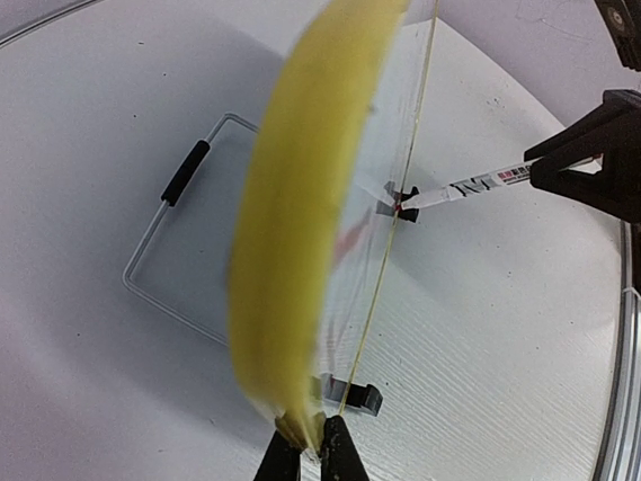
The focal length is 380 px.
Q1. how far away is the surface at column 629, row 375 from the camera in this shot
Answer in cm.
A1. 32.4

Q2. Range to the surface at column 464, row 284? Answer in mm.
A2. 301

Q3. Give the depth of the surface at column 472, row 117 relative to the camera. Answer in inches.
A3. 16.8

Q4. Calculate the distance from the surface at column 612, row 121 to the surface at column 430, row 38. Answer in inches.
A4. 16.3

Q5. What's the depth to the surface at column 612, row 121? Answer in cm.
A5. 16.4

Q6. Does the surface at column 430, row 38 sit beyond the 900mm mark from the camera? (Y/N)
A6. N

